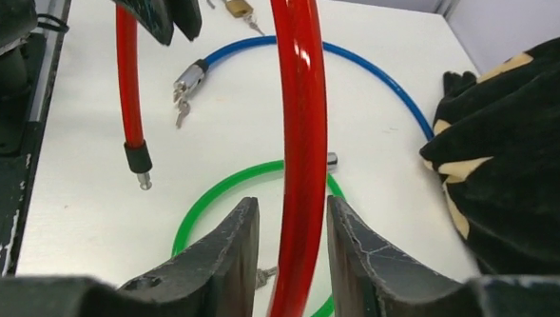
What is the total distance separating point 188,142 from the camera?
0.512m

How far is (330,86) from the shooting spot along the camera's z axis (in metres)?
0.635

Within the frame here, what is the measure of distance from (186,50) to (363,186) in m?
0.323

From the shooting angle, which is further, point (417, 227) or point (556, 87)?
point (417, 227)

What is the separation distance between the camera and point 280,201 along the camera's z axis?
19.30 inches

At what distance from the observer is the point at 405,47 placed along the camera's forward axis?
75.1cm

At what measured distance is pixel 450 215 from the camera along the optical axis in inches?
21.01

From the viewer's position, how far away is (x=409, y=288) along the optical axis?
69mm

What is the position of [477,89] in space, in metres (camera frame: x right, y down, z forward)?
(0.268, -0.094, 0.543)

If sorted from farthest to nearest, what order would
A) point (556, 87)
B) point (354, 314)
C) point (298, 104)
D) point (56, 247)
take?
1. point (556, 87)
2. point (56, 247)
3. point (298, 104)
4. point (354, 314)

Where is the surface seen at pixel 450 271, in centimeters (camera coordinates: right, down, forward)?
(20.4, 13.5, 48.1)

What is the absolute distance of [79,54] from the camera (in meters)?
0.560

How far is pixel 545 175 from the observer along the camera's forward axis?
40.7 centimetres

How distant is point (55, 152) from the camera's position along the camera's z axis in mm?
463

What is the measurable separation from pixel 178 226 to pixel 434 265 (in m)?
0.300

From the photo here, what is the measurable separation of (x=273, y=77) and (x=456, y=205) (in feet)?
1.029

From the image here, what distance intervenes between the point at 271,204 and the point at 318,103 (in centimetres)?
37.9

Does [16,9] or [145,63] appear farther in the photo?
[145,63]

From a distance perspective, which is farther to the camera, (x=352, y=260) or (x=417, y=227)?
(x=417, y=227)

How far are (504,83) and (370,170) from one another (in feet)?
0.662

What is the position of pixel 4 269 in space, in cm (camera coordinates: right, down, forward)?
(-24.8, 10.0, 37.8)

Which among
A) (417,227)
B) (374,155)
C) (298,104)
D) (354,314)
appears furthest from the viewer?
(374,155)
